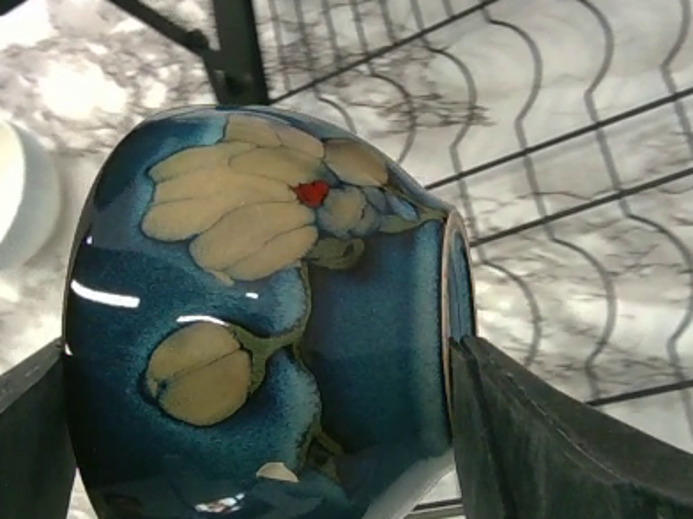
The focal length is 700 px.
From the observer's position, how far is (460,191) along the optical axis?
0.392 m

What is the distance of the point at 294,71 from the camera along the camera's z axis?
0.458 metres

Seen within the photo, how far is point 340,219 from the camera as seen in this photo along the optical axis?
0.434ft

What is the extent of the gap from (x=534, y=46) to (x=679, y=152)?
98 mm

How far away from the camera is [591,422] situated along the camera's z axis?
96 mm

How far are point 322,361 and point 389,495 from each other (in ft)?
0.105

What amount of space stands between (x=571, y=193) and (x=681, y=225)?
54 mm

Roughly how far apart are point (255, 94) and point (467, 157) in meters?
0.129

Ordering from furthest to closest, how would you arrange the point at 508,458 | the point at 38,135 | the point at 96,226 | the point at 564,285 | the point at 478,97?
the point at 38,135
the point at 478,97
the point at 564,285
the point at 96,226
the point at 508,458

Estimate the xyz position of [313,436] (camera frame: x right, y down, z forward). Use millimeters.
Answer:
(-6, 31, 122)

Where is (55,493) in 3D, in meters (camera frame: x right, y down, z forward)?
(-0.050, 0.040, 0.115)

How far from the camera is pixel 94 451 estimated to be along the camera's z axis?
0.397 ft

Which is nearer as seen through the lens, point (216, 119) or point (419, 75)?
point (216, 119)

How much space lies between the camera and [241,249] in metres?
0.122

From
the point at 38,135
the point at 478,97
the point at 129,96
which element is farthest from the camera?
the point at 38,135

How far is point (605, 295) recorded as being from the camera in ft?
1.145

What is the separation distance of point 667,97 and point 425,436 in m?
0.283

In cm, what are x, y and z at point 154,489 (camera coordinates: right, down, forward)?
(-3.4, 4.1, 12.0)

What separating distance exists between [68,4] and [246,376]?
22.19 inches

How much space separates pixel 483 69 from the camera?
399 mm

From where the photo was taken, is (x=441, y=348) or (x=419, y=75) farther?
(x=419, y=75)

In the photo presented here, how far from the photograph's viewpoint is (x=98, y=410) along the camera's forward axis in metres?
0.119

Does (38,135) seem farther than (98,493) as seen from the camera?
Yes
